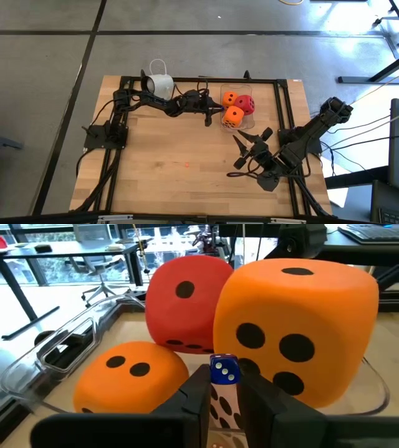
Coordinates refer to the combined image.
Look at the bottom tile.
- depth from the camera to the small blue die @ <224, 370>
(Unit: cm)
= 10.2
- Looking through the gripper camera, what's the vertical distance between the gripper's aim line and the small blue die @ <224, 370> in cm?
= 0.5 up
